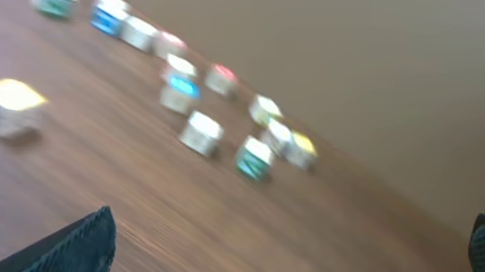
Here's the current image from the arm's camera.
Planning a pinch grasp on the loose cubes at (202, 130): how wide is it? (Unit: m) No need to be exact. 0.04 m.
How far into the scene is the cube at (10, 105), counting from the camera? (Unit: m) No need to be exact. 0.29 m.
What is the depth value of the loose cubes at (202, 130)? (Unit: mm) 413 mm.
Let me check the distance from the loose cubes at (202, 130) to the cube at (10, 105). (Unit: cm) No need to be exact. 18 cm.
